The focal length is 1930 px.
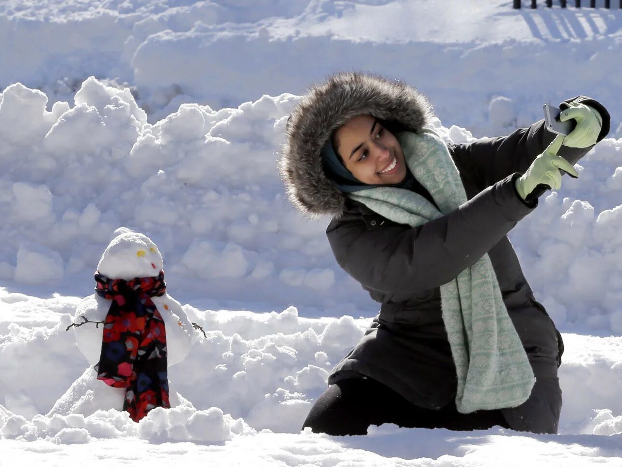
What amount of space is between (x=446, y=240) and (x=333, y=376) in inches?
41.2

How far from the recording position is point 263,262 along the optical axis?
37.0 feet

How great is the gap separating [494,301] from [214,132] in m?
7.01

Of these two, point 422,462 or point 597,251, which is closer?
point 422,462

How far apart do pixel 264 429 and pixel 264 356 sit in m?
0.96

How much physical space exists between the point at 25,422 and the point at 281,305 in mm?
5600

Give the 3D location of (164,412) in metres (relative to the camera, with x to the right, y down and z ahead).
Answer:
(-0.36, 0.44, 4.74)

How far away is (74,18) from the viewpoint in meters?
24.0

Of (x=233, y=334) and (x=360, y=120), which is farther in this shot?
(x=233, y=334)

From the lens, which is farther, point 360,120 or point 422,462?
point 360,120

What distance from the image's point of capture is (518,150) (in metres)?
6.32

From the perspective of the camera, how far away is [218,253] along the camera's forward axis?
447 inches

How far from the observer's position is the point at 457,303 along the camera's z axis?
19.5 feet

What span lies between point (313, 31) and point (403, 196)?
1640cm

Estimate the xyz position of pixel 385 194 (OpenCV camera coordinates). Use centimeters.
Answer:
(23, -12, 590)

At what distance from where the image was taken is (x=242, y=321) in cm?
970

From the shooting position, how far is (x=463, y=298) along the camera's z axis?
5.90 metres

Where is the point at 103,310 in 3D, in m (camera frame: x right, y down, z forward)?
(-0.76, 0.28, 7.09)

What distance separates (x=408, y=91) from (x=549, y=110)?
3.10ft

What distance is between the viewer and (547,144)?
623 cm

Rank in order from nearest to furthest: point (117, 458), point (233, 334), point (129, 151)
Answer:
1. point (117, 458)
2. point (233, 334)
3. point (129, 151)

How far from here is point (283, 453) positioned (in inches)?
169

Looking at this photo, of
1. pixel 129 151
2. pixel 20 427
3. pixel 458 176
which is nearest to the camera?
pixel 20 427
